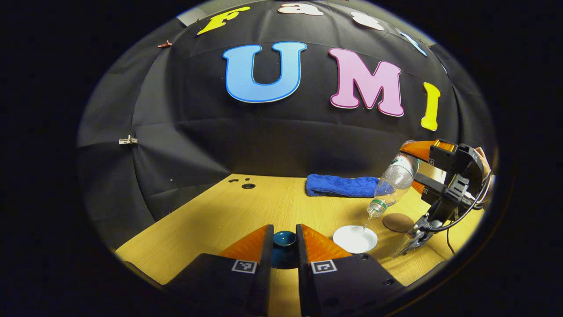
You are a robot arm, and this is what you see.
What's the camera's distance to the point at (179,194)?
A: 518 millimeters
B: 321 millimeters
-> A
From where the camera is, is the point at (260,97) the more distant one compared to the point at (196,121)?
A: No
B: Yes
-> A
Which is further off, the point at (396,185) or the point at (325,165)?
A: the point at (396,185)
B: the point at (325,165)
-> B
